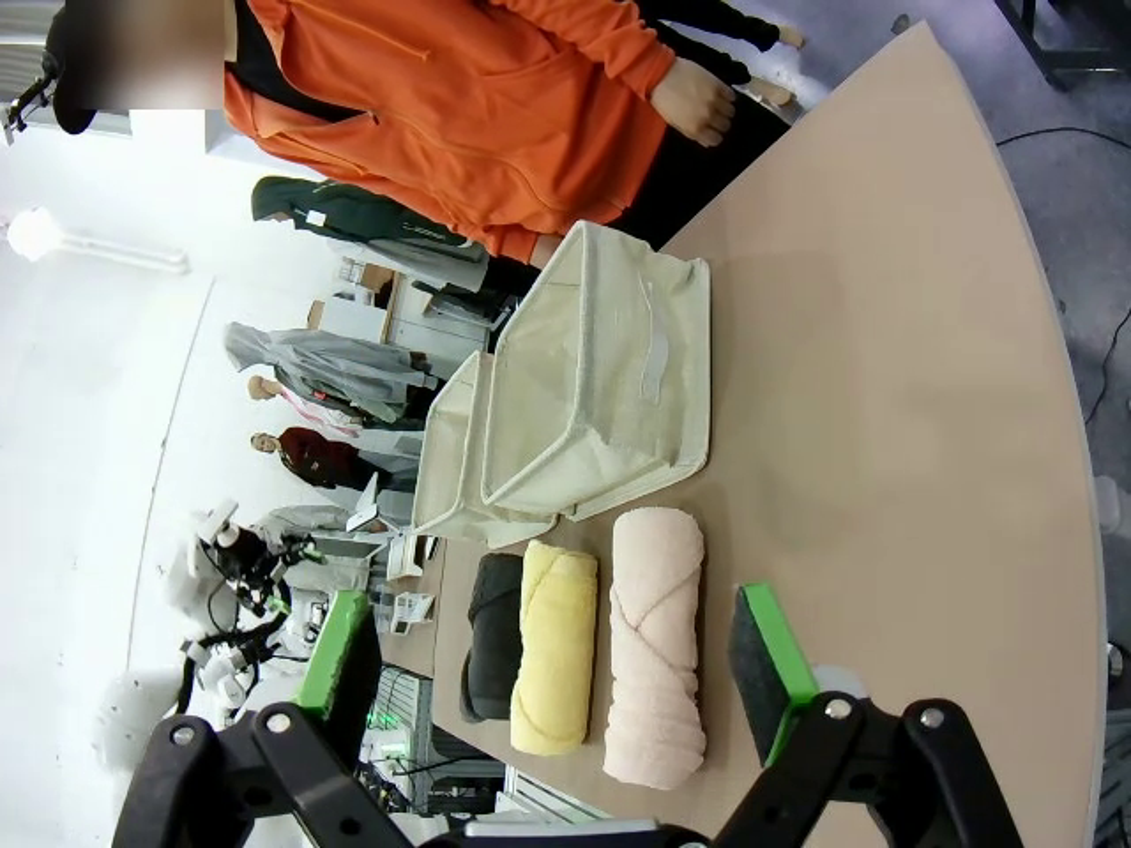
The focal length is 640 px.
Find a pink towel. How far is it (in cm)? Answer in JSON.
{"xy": [652, 645], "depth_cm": 45.9}
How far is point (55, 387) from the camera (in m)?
3.908
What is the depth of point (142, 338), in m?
4.385
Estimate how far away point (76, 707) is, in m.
3.515
